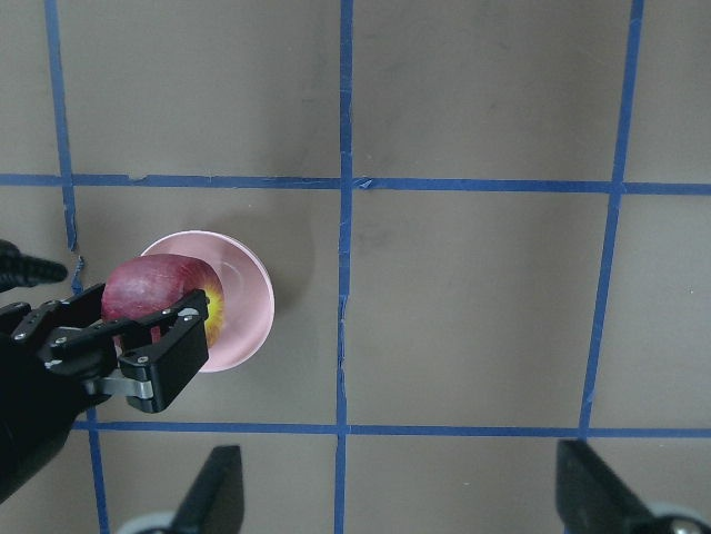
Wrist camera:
Prompt: What distance is the bowl from the camera at in meters? Tell me briefly.
Response: 0.452 meters, roughly.

Prompt: Give a pixel on an apple, and its distance along the optical axis in meters.
Response: column 150, row 300, 0.321 meters

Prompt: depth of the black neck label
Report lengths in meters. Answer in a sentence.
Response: No black neck label in view, so I can't say.

Prompt: What's the depth of pixel column 673, row 136 in this frame in meters? Answer in a sentence.
Response: I'd estimate 0.437 meters.

Prompt: What is the true 3D distance from pixel column 222, row 109 to pixel column 300, row 260 in meters? Answer in a sentence.
Response: It's about 0.144 meters.

